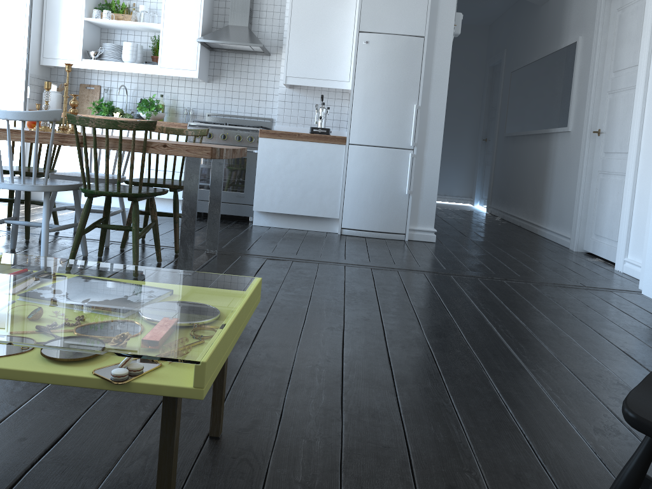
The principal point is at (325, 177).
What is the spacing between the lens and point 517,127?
7.45 metres

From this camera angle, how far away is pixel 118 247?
365 cm

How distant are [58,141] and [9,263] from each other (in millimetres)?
3464

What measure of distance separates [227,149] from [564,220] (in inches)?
152

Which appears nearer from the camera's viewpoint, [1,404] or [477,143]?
[1,404]

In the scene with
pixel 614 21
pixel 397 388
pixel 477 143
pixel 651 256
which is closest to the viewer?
pixel 397 388

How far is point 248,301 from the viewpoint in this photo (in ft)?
4.30

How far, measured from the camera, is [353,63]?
17.3ft

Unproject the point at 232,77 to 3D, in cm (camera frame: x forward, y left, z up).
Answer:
(584, 97, 105)

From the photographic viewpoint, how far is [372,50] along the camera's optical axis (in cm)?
492

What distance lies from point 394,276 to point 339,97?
2.59 m

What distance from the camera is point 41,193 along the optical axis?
18.2 feet

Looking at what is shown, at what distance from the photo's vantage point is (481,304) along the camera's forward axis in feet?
9.87

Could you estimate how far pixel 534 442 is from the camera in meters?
1.56

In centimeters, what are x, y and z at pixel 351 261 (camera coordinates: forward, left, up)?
(385, -18, -57)

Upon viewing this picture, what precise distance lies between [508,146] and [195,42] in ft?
15.1

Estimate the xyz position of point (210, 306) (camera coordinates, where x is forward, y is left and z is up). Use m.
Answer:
(7.39, 1.52, -1.70)

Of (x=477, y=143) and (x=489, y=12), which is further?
(x=477, y=143)

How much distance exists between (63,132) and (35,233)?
1.01m

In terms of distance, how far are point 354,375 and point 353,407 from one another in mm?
234

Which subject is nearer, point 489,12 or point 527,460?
point 527,460

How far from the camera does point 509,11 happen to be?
8470 millimetres

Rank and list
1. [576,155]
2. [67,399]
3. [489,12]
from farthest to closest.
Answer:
[489,12]
[576,155]
[67,399]
